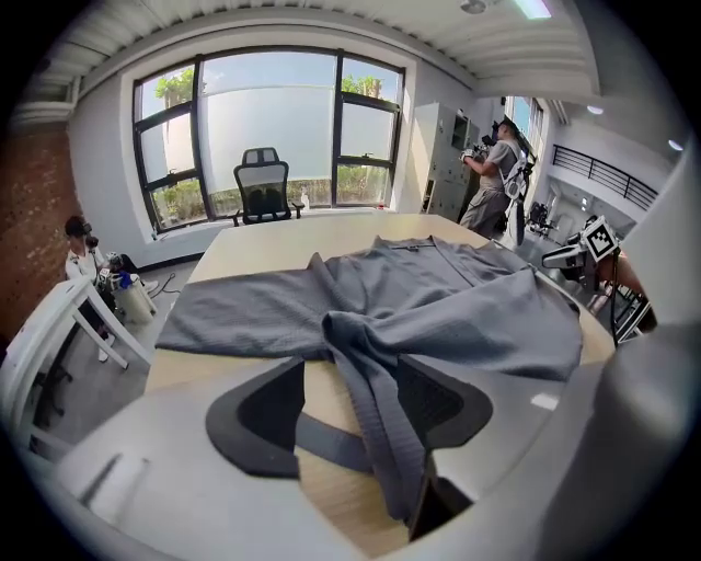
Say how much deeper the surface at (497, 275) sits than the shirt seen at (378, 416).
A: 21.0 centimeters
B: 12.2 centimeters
A

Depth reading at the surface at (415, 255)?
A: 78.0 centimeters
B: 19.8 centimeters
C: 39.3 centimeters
C

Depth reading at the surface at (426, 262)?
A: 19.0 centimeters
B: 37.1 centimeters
B

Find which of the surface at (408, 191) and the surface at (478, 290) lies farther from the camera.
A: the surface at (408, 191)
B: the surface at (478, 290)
A

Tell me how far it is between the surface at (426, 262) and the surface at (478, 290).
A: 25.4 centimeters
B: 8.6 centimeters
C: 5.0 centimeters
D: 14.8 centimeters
D

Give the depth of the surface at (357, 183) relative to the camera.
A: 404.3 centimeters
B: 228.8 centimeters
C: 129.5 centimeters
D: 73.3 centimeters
B

